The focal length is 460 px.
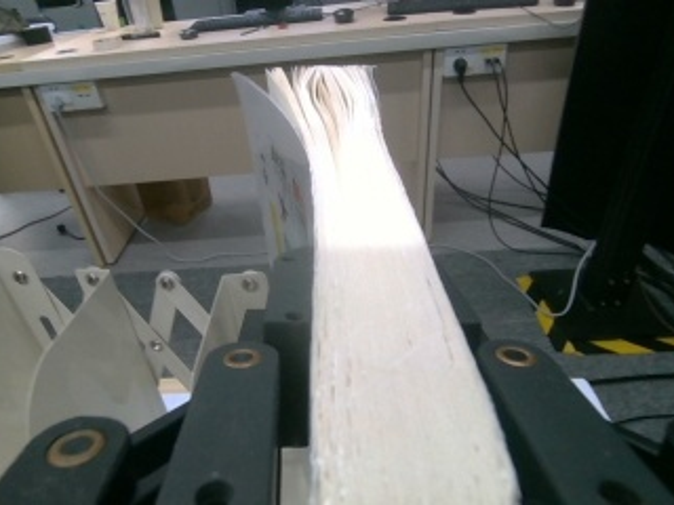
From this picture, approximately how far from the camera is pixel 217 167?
1.485 meters

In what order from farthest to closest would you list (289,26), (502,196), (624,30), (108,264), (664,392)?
(502,196), (108,264), (289,26), (664,392), (624,30)

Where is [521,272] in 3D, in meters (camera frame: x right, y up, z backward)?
(0.596, -0.065, -1.525)

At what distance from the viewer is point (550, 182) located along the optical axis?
1.320 m

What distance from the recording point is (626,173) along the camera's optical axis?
3.801ft

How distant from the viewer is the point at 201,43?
1.276 metres

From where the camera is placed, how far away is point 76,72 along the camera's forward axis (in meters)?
1.271

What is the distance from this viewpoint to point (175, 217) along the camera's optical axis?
1880 millimetres

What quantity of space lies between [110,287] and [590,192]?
1.334 meters

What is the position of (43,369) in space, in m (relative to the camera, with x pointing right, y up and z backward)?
(-0.136, -0.054, -0.203)

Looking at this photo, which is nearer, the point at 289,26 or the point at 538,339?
the point at 538,339

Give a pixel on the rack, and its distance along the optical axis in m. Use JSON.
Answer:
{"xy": [125, 306], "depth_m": 0.271}

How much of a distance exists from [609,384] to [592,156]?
0.575 m

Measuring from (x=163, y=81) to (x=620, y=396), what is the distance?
4.802ft

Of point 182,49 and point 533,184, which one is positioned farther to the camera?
point 533,184

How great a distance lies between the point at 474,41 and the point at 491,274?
2.333 ft

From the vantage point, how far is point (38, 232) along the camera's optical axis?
75.11 inches

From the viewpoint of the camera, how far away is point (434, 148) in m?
1.495
